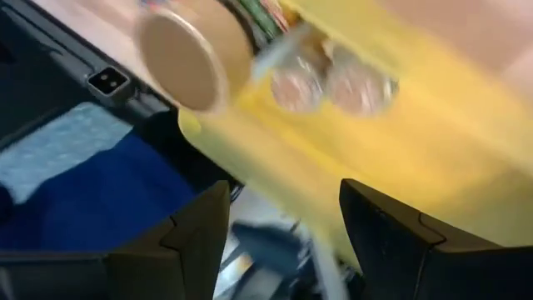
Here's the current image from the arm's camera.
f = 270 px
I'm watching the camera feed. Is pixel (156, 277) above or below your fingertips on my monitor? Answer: Pixel (156, 277) appears below the fingertips in the photo.
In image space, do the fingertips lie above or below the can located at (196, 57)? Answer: In the camera image, the fingertips are below the can located at (196, 57).
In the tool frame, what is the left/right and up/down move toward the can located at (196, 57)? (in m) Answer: It's 0.041 metres left and 0.051 metres up.
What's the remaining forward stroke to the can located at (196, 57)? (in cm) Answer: Around 3.2 centimetres forward.
